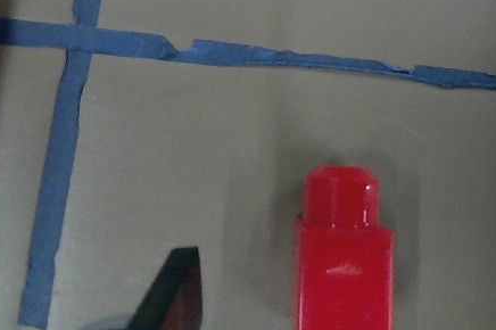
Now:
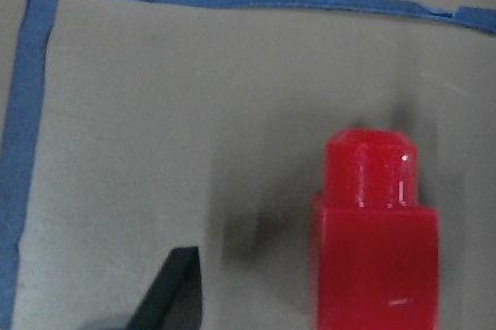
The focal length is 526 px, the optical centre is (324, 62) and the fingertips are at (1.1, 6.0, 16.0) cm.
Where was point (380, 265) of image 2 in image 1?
[348, 274]
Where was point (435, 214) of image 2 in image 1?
[393, 233]
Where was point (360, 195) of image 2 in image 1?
[332, 218]
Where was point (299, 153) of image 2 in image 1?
[284, 184]
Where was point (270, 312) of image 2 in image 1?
[259, 315]
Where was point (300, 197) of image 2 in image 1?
[285, 220]
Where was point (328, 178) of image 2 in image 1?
[307, 204]
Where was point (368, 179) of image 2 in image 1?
[339, 205]
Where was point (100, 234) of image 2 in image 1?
[121, 250]
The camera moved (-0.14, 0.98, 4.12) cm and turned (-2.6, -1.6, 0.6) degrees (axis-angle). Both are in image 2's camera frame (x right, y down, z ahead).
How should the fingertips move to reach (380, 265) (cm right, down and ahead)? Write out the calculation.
Match in image 1: (348, 274)
Lens distortion: small
With the camera's turn undone = (348, 274) rotated by (2.6, 1.6, -0.6) degrees = (364, 247)
Parallax in y = 247 - 265 = -18 px
Pixels from centre = 247 - 62 = 185 px
Depth = (focal length · move down - pixels from centre · move ahead) / parallax = (526 · 0.98 - 185 · 4.12) / (-18) = (515.48 - 762.2) / (-18) = -246.72 / (-18) = 13.7 cm
Right of the camera = (x - centre x) · depth / focal length = (380 - 324) · 13.7 / 526 = 1.5 cm
Down from the camera = (y - centre y) · depth / focal length = (265 - 62) · 13.7 / 526 = 5.3 cm
Offset = (right, down, depth) - fingertips = (1.5, 5.3, 13.7) - (1.1, 6.0, 16.0) = (0.4, -0.7, -2.3) cm
If I closed now, would that point be between the fingertips? yes
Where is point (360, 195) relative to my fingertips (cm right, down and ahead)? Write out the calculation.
Match in image 1: (332, 218)
Lens distortion: small
With the camera's turn undone = (332, 218) rotated by (2.6, 1.6, -0.6) degrees = (348, 192)
Parallax in x = 348 - 360 = -12 px
Pixels from centre = 348 - 324 = 24 px
Depth = (focal length · move right - pixels from centre · move ahead) / parallax = (526 · (-0.14) - 24 · 4.12) / (-12) = (-73.64 - 98.88) / (-12) = -172.52 / (-12) = 14.4 cm
Right of the camera = (x - centre x) · depth / focal length = (360 - 324) · 14.4 / 526 = 1.0 cm
Down from the camera = (y - centre y) · depth / focal length = (195 - 62) · 14.4 / 526 = 3.6 cm
Offset = (right, down, depth) - fingertips = (1.0, 3.6, 14.4) - (1.1, 6.0, 16.0) = (-0.1, -2.4, -1.6) cm
If I closed now, would that point be between the fingertips? no
